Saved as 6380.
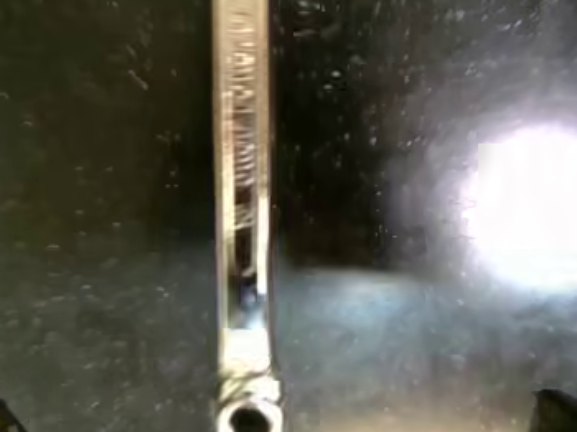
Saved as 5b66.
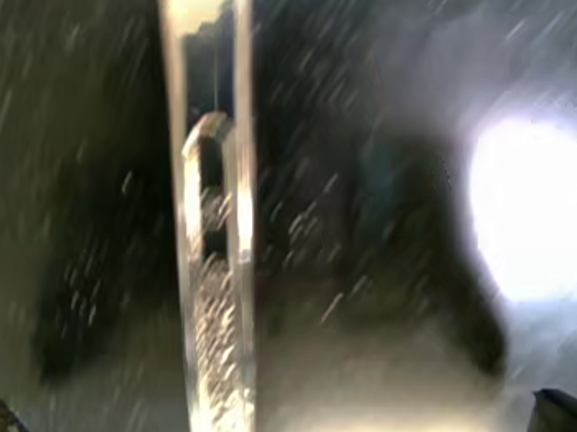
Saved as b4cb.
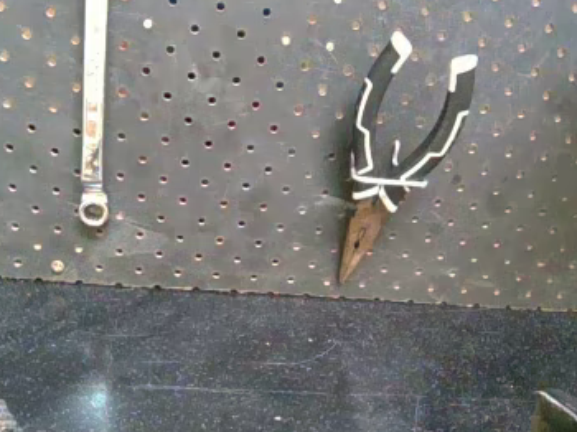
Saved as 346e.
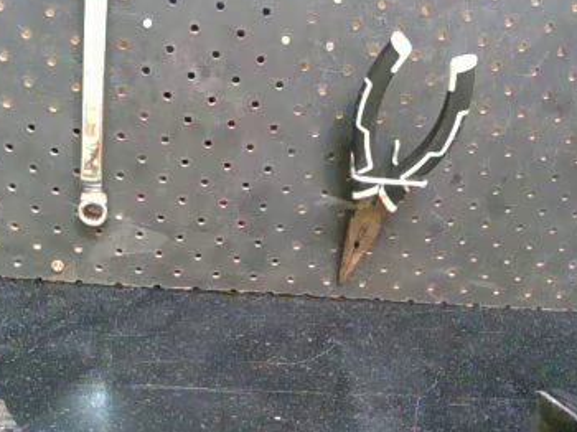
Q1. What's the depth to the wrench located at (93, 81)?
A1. 0.298 m.

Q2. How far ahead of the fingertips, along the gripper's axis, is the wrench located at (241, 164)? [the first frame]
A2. 0.049 m.

